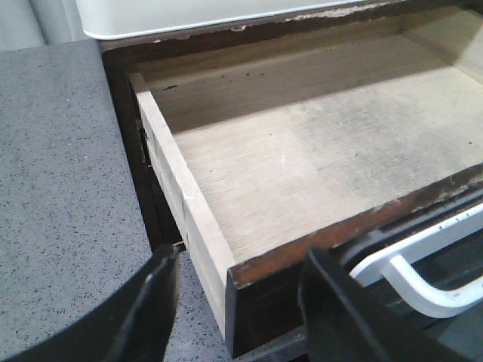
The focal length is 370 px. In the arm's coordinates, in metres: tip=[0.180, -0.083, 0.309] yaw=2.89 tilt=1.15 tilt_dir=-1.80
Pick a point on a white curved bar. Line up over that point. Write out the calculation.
White curved bar: pixel (412, 284)
Where the gripper would land: (240, 276)
Offset right in the picture ≈ 0.065 m
Offset up in the picture ≈ 0.011 m (measured parallel to the ground, though from here the point appears below the landing spot)
Picture right, in the arm's axes = (cos(yaw), sin(yaw)) = (cos(2.89), sin(2.89)) = (-0.969, 0.249)
Picture up, in the arm's axes = (-sin(yaw), cos(yaw)) = (-0.249, -0.969)
Move = offset right · picture right + offset up · picture up = 0.065 · (-0.969, 0.249) + 0.011 · (-0.249, -0.969) = (-0.066, 0.006) m
Target = tip + move = (0.180, -0.083) + (-0.066, 0.006) = (0.114, -0.077) m
Length of the move = √((-0.066)² + 0.006²) = 0.066 m
Already lined up (within 0.02 m)? 0.066 ≥ 0.02, so no
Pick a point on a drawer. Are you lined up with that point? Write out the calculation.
Drawer: pixel (317, 167)
Where the gripper would land: (240, 276)
Offset right in the picture ≈ 0.058 m
Offset up in the picture ≈ 0.144 m
Picture right, in the arm's axes = (cos(yaw), sin(yaw)) = (cos(2.89), sin(2.89)) = (-0.969, 0.249)
Picture up, in the arm's axes = (-sin(yaw), cos(yaw)) = (-0.249, -0.969)
Move = offset right · picture right + offset up · picture up = 0.058 · (-0.969, 0.249) + 0.144 · (-0.249, -0.969) = (-0.092, -0.125) m
Target = tip + move = (0.180, -0.083) + (-0.092, -0.125) = (0.088, -0.208) m
Length of the move = √((-0.092)² + (-0.125)²) = 0.155 m
Lined up (within 0.02 m)? 0.155 ≥ 0.02, so no
